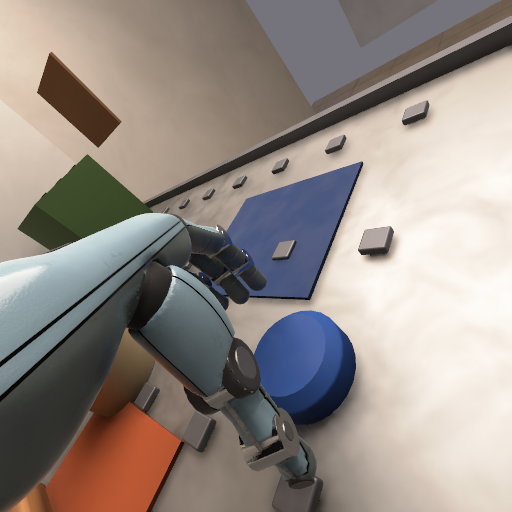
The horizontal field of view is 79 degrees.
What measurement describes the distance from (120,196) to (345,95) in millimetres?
3142

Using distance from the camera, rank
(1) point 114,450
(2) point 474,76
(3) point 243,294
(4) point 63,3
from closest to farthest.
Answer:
(3) point 243,294, (1) point 114,450, (2) point 474,76, (4) point 63,3

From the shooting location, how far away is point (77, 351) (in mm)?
62

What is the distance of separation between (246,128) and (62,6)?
1.229 m

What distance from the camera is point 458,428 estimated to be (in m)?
0.148

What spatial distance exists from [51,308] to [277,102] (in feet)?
9.368

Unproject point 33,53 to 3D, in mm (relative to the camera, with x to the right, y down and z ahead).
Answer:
(-1044, -951, 1443)

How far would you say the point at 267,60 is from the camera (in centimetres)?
254.6

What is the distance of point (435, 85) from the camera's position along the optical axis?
0.357 metres

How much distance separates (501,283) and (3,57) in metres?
1.953

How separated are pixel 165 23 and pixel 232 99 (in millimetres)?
600

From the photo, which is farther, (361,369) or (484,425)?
(361,369)

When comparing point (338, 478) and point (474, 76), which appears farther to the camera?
point (474, 76)

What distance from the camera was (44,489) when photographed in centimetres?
32.9

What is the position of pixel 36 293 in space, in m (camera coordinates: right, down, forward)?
(-0.045, 0.008, 0.063)

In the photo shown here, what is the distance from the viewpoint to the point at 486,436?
0.460 ft

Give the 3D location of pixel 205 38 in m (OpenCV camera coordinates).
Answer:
(-0.350, -1.507, 2.130)

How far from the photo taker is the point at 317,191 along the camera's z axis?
364mm

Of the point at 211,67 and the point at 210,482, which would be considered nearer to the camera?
the point at 210,482

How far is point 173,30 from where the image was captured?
1.962 m

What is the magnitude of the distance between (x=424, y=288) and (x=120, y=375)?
0.302 metres

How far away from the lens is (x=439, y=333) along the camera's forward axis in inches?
7.14

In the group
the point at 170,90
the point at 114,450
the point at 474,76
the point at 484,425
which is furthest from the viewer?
the point at 170,90
